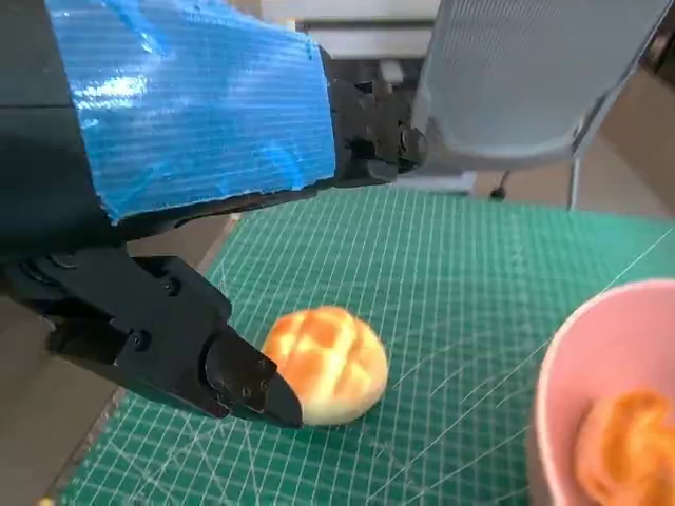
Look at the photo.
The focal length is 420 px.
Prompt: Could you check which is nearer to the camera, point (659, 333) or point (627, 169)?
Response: point (659, 333)

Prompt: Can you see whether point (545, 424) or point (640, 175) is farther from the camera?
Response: point (640, 175)

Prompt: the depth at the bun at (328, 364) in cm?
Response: 22.9

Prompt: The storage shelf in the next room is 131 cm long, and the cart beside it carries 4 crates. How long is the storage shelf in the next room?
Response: 131 cm

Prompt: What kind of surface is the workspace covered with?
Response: It is covered with a green mat marked with a grid of white lines.

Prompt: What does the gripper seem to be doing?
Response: It seems to be picking up or placing a bread-like item near a round container.

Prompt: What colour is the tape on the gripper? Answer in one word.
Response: Blue

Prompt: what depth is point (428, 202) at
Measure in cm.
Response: 42.3

